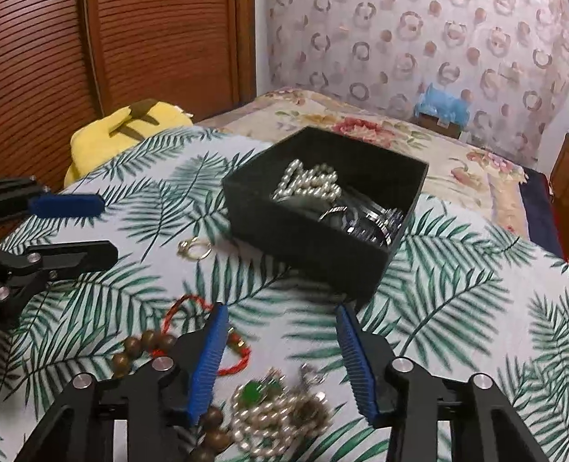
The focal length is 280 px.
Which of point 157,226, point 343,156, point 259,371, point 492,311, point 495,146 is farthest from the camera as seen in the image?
point 495,146

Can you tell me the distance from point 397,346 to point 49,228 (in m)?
0.374

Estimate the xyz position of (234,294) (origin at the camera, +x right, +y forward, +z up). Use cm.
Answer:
(-3.6, 19.4, -4.5)

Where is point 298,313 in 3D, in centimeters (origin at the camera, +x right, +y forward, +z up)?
(1.0, 18.3, -5.5)

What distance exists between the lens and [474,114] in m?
1.495

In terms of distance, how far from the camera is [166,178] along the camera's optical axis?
310mm

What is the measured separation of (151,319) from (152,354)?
29mm

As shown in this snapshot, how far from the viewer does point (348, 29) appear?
5.208 feet

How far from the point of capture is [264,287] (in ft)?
0.652

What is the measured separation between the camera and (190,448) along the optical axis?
114 mm

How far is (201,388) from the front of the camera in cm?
7.6

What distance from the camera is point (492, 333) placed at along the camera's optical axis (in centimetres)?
15.9

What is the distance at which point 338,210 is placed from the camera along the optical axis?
0.810 ft

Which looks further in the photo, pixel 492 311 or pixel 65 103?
pixel 65 103

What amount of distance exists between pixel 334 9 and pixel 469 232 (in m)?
2.052

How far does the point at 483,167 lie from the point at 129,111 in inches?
50.68

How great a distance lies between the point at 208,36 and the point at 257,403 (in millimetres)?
1296

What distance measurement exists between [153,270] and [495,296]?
0.288 metres

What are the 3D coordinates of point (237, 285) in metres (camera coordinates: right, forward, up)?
(-0.034, 0.200, -0.039)

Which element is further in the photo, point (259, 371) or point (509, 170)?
point (509, 170)

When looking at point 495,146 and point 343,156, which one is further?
point 495,146

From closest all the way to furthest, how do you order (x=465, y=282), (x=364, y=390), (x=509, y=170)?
(x=364, y=390) → (x=465, y=282) → (x=509, y=170)

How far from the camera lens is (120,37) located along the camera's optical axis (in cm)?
63.5
